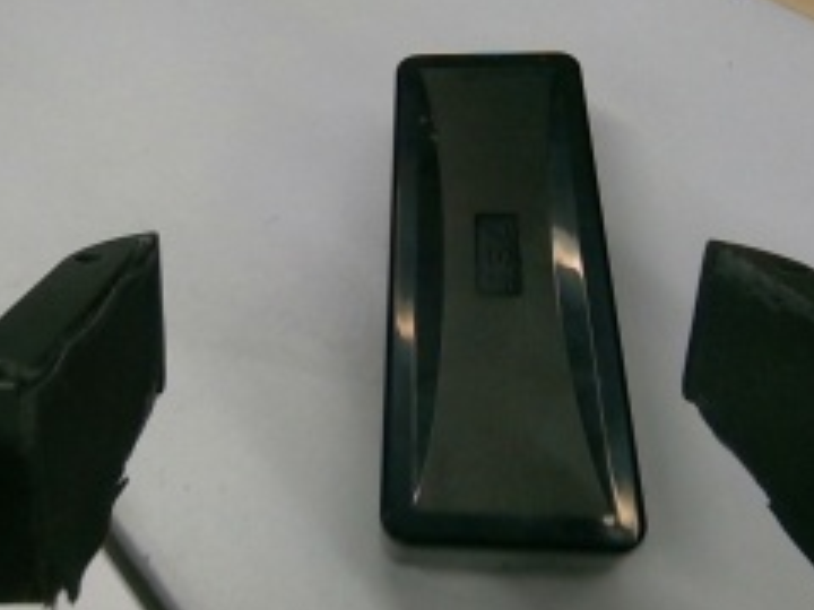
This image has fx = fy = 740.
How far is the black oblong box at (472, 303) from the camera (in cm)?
15.7
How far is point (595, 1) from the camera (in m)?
0.246
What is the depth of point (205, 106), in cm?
23.7
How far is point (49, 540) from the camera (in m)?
0.068
